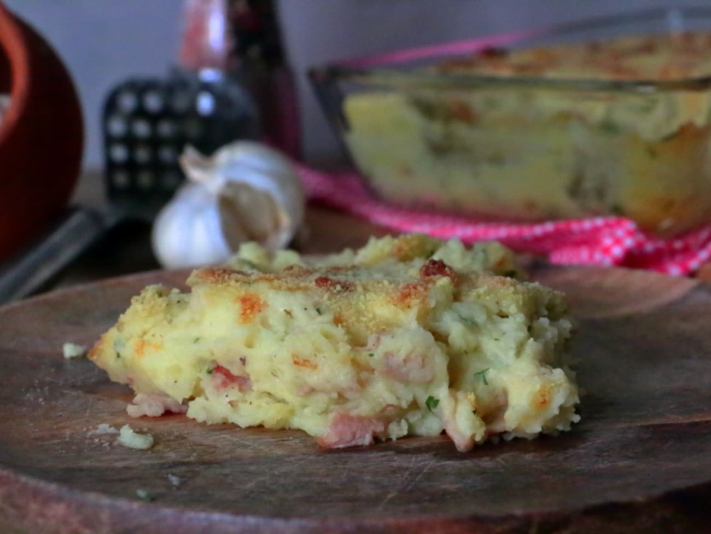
1. What's the range from the camera to the mashed potato at 353,344? (in centimeters)
37.3
2. Let me know the depth of the bacon piece at 350,431. (in centimeters)
36.7
3. Please report the distance between the lens and the spot at 229,291. (in centimeters)
38.6
4. please estimate depth for the spot at 479,399
(in centimeters)
36.6
